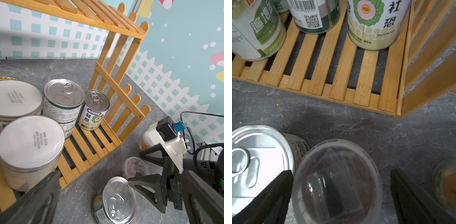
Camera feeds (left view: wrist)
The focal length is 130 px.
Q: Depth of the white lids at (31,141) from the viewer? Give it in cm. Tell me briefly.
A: Looks like 18.9 centimetres.
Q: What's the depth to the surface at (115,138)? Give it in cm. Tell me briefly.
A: Close to 39.2 centimetres.
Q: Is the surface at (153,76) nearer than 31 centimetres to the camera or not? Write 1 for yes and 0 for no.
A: 0
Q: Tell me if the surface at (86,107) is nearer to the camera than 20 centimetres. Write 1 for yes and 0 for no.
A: 0
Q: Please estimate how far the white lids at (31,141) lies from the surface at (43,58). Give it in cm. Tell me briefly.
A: Approximately 48.1 centimetres.
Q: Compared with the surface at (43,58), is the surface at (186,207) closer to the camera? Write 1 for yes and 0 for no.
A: 1
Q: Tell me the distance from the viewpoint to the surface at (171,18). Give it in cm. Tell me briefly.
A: Depth: 59.3 centimetres.
